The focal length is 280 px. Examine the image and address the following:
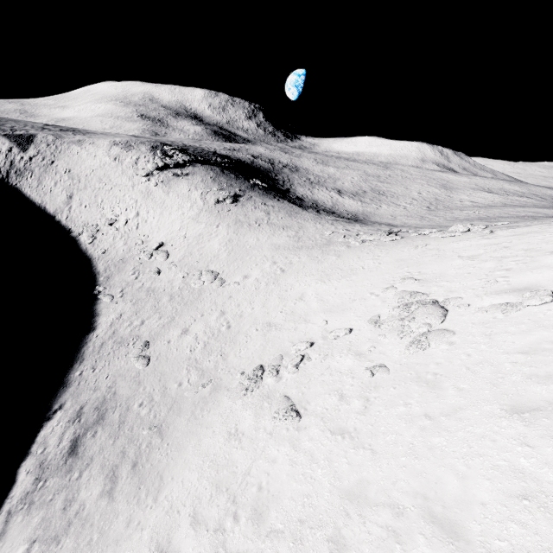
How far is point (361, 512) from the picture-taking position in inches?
281

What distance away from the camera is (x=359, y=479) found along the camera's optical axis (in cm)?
794

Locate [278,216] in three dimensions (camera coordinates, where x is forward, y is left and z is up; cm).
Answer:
(3984, -31, 865)

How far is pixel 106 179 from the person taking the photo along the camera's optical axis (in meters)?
42.6

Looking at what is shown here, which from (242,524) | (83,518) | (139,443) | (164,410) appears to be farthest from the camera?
(164,410)

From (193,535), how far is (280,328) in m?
11.3

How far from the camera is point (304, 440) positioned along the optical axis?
400 inches

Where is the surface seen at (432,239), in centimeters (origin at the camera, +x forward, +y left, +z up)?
(2200, -1241, 292)

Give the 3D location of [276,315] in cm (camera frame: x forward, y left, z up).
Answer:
(2025, -3, -288)

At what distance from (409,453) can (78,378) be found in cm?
2059

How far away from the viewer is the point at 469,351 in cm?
977

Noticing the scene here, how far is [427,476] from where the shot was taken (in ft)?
23.1

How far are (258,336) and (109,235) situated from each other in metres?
29.8

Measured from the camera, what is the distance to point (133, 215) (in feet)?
130

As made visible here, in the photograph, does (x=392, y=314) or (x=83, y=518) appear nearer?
(x=83, y=518)

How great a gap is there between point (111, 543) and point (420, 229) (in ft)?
99.5

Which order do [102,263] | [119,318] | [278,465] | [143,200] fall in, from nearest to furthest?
1. [278,465]
2. [119,318]
3. [102,263]
4. [143,200]

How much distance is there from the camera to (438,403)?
28.5 feet

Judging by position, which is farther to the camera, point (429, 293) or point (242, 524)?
point (429, 293)

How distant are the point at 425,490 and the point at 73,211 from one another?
47.8 metres

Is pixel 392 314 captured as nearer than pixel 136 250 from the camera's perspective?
Yes

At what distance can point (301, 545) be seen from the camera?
279 inches

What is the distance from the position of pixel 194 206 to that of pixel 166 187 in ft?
21.9
